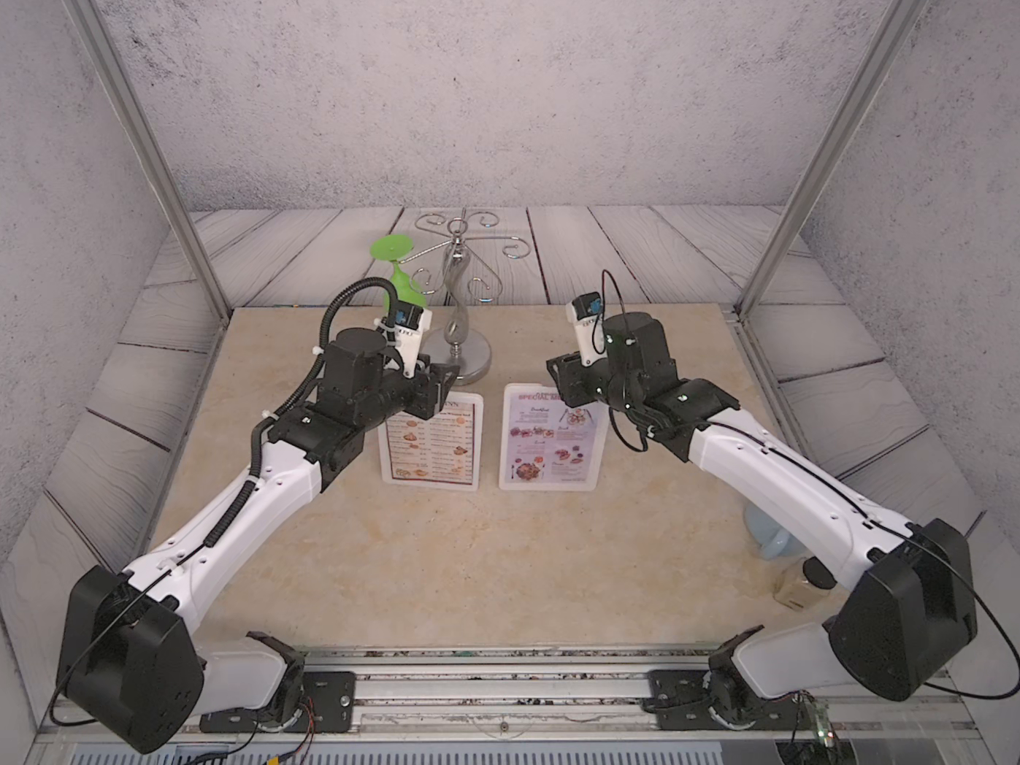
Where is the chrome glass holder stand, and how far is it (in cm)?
(464, 350), 113.5 cm
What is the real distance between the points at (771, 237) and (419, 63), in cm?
77.4
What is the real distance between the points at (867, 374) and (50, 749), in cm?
132.1
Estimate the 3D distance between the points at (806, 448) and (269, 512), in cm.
101.4
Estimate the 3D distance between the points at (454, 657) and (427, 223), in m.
0.707
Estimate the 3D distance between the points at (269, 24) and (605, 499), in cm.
93.4
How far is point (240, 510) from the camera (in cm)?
48.6
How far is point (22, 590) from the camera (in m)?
0.689
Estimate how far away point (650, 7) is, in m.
0.821
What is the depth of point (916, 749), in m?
0.713
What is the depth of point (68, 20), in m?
0.793
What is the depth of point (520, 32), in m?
0.848
